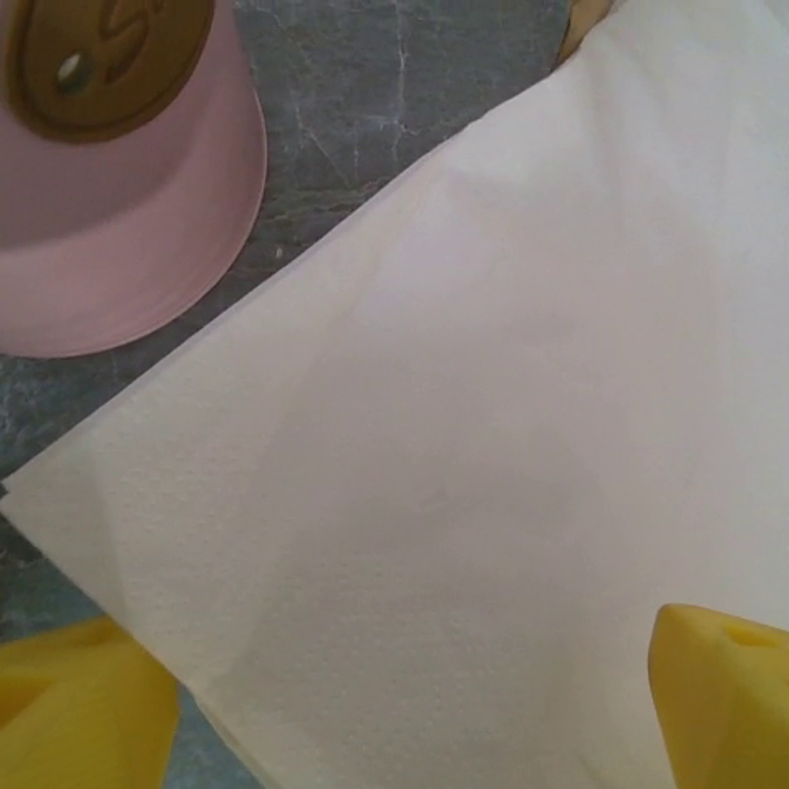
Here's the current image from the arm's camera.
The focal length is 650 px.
[request] Would the centre of the photo get closer to the pink pot at (x=40, y=239) if the pink pot at (x=40, y=239) were nudged slightly leftward?
[reply] No
[request] Pushing the white napkin at (x=607, y=372) from its right side in the image, would it travel toward the middle or the edge of the photo?
[reply] The middle
